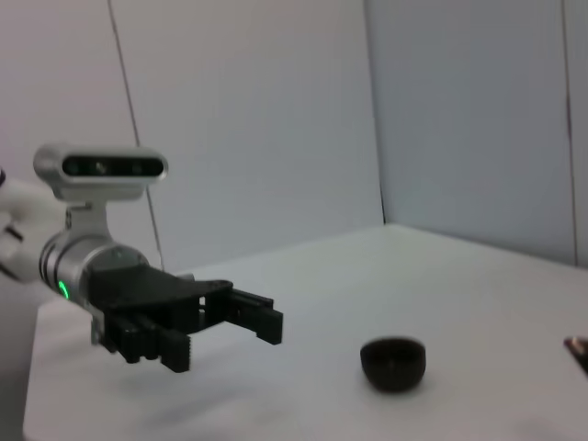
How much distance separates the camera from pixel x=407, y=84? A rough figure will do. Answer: Looks like 86 cm.
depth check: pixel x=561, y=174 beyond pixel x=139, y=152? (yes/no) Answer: yes
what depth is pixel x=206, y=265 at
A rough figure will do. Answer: Its depth is about 87 cm.
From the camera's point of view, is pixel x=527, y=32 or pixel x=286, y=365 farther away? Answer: Pixel x=527, y=32 lies farther out.
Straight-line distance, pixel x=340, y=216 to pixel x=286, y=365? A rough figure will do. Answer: Just about 48 cm.
